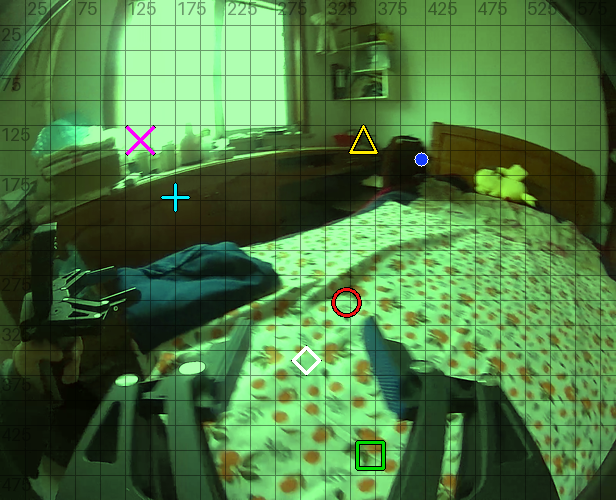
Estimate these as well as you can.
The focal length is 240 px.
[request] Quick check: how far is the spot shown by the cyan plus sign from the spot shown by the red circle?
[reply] Best guess: 85.2 centimeters.
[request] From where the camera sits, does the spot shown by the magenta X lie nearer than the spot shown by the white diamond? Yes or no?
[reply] No.
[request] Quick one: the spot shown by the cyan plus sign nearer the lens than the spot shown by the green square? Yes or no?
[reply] No.
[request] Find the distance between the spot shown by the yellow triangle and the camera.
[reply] The depth is 203.1 centimeters.
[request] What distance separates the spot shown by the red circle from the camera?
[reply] Its depth is about 48.3 centimeters.
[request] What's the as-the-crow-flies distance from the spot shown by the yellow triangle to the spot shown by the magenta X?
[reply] I get 189.8 centimeters.
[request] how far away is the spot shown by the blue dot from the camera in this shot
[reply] Approximately 151.4 centimeters.
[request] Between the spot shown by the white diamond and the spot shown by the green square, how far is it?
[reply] Just about 18.4 centimeters.
